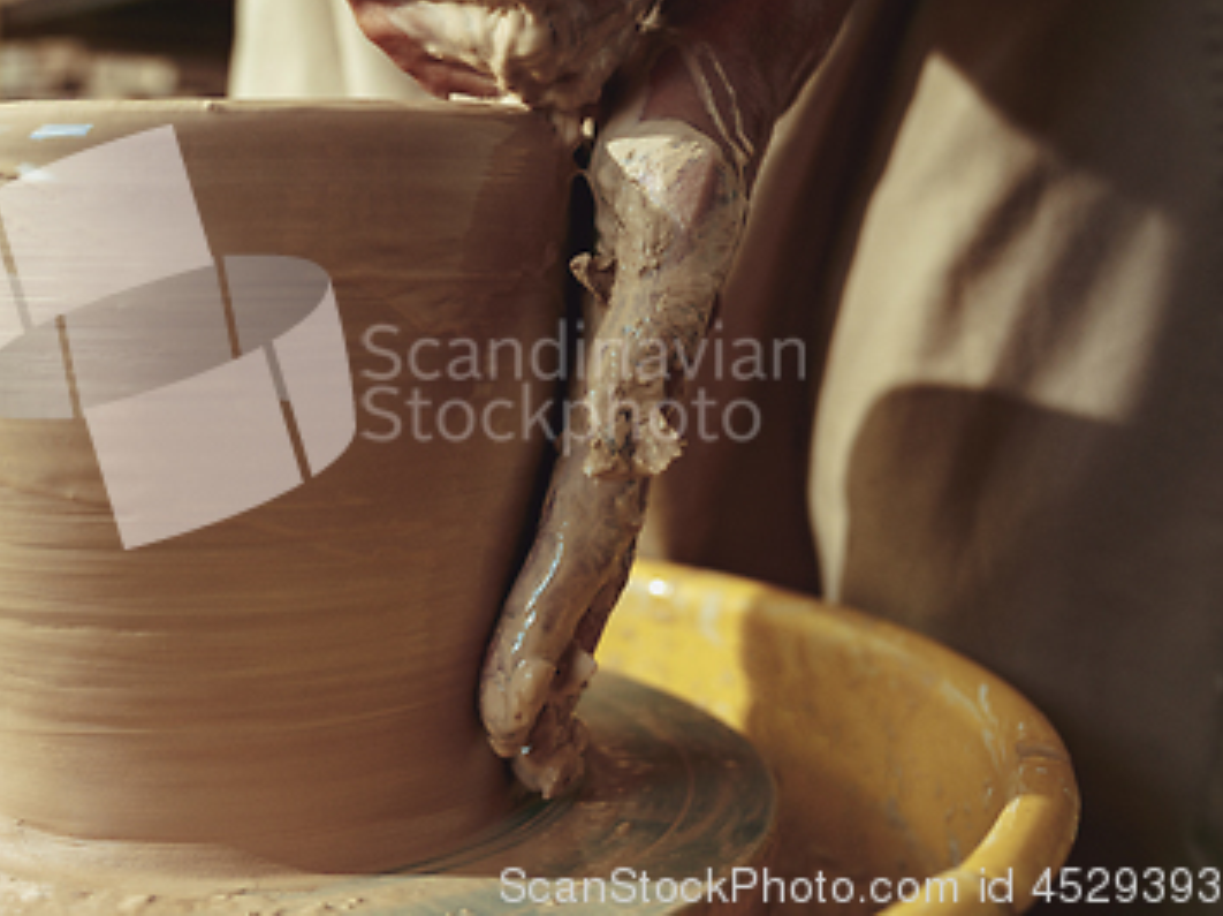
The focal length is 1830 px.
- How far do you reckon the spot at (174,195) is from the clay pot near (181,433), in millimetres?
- 55 millimetres or so.
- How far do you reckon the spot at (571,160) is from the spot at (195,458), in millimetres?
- 123 millimetres or so.
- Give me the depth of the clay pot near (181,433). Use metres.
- That's 0.421 metres.
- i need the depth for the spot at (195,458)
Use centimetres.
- Somewhere near 42.2 centimetres.
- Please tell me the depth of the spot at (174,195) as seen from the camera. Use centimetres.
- 41.5 centimetres.
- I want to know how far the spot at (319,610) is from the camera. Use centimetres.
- 43.8 centimetres or so.
